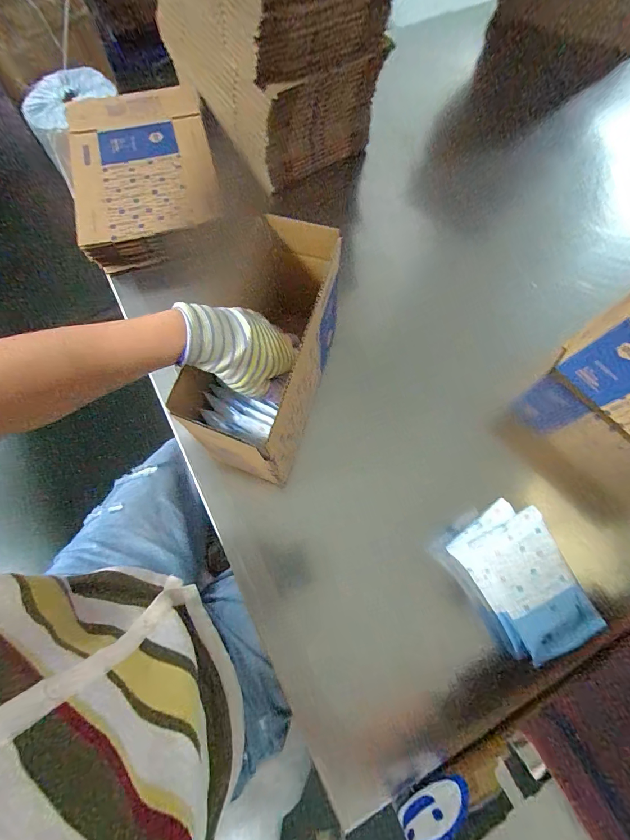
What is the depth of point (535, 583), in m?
0.37
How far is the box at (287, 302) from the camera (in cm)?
42.4
